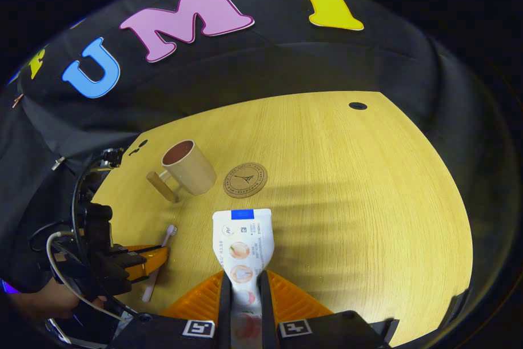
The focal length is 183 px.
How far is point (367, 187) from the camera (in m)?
0.25
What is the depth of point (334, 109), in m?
0.42
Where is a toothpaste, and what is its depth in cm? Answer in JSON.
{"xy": [243, 246], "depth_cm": 13.4}
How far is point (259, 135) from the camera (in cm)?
45.4
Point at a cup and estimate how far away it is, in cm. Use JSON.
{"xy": [189, 166], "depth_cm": 33.9}
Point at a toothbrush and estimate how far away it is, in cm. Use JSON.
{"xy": [151, 285], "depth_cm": 28.1}
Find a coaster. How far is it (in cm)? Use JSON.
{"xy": [245, 180], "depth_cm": 36.5}
